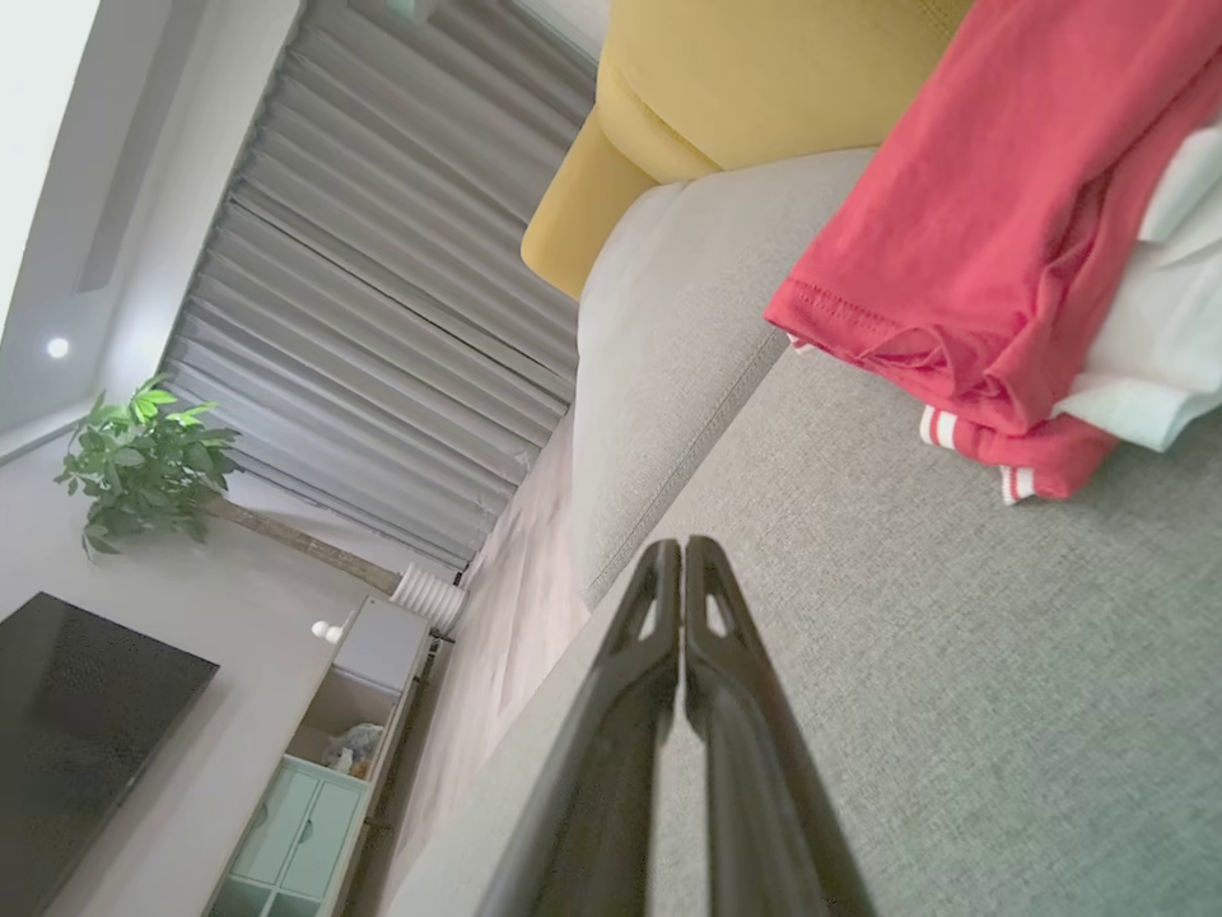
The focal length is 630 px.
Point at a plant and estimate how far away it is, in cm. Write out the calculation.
Pixel: (150, 462)
Opposite edges: (107, 553), (173, 410)
Span in the image = sqrt((173 - 107)^2 + (553 - 410)^2) = 157 px
Actual span ≈ 71.6 cm
Depth = focal length * actual span / span in the image = 630 * 71.6 / 157 = 287.3 cm
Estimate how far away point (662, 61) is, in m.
0.971
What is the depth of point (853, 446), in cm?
25.8
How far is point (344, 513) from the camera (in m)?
3.896
